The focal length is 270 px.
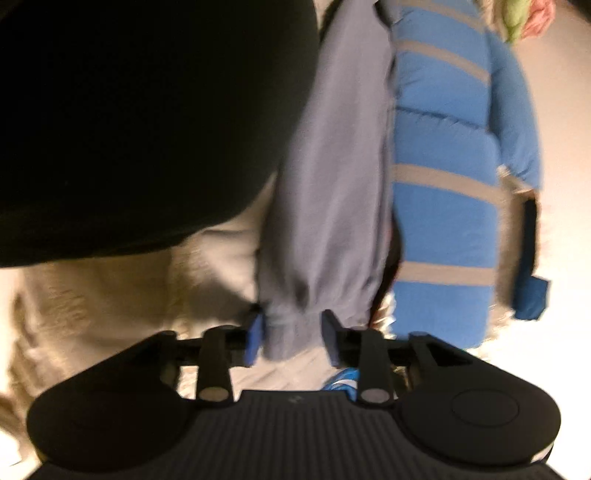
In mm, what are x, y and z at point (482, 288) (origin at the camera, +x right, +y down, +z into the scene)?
(458, 95, 548)

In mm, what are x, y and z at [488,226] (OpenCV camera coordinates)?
(479, -58, 551)

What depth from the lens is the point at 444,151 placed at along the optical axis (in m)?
0.555

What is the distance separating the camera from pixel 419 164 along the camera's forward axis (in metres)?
0.563

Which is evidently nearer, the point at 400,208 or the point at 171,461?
the point at 171,461

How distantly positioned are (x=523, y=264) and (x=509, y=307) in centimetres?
13.3

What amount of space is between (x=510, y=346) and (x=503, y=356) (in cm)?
3.7

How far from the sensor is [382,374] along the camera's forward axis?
65mm

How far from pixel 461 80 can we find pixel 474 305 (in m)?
0.608

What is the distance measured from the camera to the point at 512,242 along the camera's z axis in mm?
617

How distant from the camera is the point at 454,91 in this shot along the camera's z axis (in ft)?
1.837

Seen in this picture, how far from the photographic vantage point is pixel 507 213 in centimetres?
62.4

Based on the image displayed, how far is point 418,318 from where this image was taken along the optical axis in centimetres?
55.5

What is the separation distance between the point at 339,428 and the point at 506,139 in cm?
92.5

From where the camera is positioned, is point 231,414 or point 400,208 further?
point 400,208

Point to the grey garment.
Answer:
(332, 166)

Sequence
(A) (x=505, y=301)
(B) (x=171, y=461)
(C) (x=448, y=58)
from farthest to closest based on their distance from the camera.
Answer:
(A) (x=505, y=301)
(C) (x=448, y=58)
(B) (x=171, y=461)

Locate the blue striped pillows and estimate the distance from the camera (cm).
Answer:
(443,184), 55.3 cm

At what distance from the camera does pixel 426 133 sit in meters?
0.564
